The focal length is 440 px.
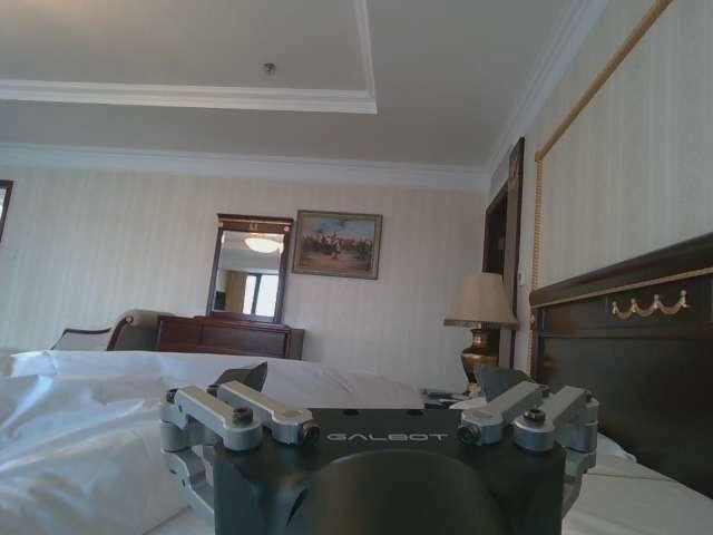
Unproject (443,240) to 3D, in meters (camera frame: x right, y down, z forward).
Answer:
(0.801, -0.267, 3.812)

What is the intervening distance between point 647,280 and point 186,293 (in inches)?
144.31

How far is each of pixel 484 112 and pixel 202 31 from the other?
184.1cm

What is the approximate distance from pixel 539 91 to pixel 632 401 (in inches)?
74.36

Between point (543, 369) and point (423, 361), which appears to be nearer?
point (543, 369)

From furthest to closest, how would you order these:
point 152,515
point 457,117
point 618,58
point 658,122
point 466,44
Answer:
point 457,117, point 466,44, point 618,58, point 658,122, point 152,515

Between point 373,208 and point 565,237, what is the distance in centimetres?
223.3

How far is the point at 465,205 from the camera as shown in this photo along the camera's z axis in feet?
12.589

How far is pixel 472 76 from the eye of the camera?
8.410ft

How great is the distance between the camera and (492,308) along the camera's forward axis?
238.0 cm

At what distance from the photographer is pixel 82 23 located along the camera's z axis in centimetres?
255.8

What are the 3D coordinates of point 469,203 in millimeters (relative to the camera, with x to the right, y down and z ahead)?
(1033, -593, 3836)

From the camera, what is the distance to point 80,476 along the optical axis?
58.4 cm

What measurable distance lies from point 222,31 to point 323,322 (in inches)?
91.09

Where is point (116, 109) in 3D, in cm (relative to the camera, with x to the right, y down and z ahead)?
(-183.4, -125.4, 336.5)

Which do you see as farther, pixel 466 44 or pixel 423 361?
pixel 423 361

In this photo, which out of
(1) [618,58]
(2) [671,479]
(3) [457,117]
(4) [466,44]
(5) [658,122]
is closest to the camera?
(2) [671,479]

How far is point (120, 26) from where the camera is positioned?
8.367 feet

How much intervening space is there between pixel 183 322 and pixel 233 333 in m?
0.436

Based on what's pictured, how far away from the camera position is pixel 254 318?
385.5 centimetres

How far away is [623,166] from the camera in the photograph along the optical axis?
1.385 meters

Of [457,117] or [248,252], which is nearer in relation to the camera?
[457,117]

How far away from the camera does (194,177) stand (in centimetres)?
413.0
